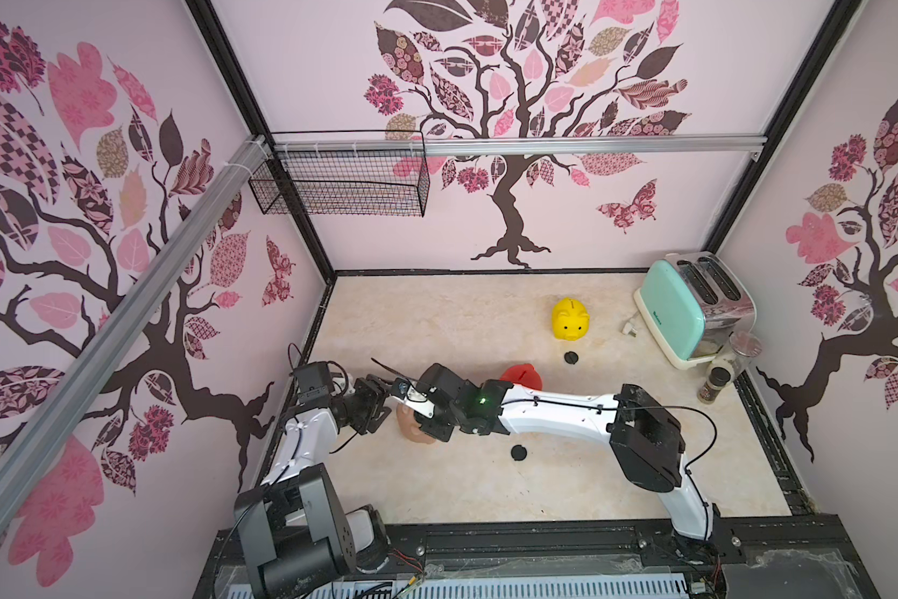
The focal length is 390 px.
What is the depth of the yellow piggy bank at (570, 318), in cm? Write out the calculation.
Opposite edges: (570, 296), (570, 340)
Actual size ~ 11.6 cm
Apparent size = 340 - 296 = 44 px
Distance from the camera = focal length * actual size / apparent size = 390 * 11.6 / 44 = 102.8 cm
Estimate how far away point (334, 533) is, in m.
0.43
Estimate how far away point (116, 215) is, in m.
0.58
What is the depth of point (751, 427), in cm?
91.7
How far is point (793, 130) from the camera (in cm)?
90.0
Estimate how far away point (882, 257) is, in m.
0.69
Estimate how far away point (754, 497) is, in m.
0.82
